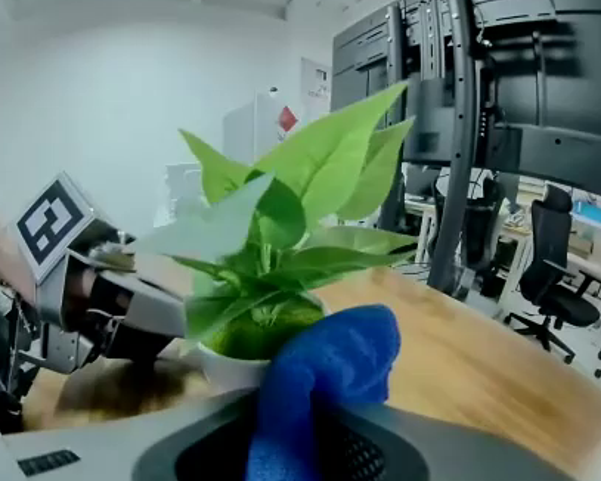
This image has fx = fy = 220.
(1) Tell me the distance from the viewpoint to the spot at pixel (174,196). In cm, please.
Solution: 101
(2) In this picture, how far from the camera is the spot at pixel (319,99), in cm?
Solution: 204
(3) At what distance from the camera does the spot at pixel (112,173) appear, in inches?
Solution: 58
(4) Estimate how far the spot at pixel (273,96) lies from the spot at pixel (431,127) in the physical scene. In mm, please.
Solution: 1261
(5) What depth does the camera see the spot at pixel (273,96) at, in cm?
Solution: 149
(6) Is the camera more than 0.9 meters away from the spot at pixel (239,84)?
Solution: yes
